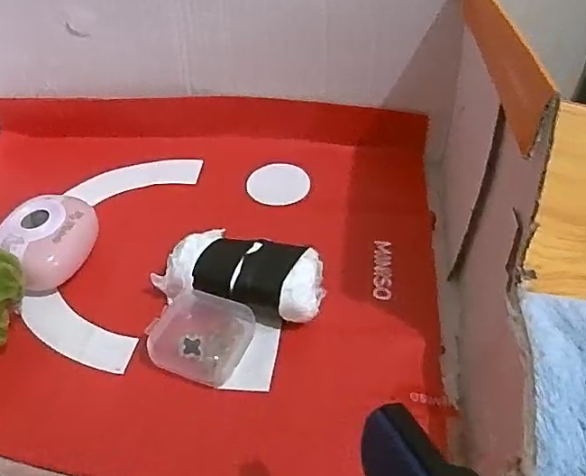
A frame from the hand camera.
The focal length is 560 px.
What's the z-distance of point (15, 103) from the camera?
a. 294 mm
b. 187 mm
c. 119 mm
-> a
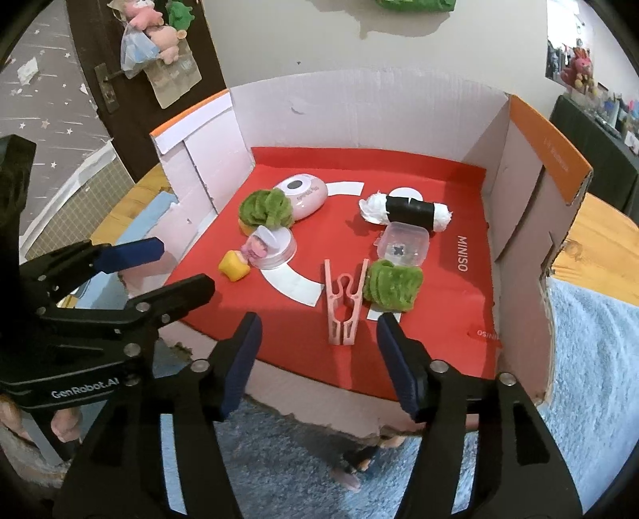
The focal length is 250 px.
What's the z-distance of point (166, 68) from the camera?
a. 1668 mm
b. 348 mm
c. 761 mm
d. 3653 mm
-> c
